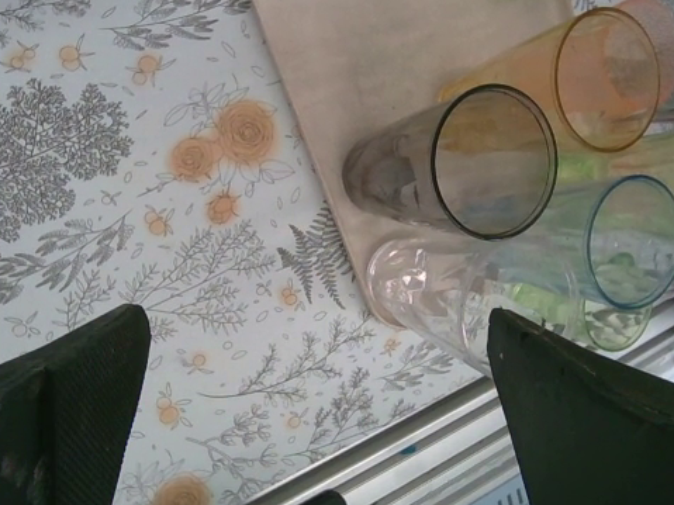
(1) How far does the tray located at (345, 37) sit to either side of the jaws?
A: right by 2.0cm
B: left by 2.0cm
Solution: A
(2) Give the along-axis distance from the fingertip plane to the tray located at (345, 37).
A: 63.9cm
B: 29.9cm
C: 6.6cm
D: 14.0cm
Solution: B
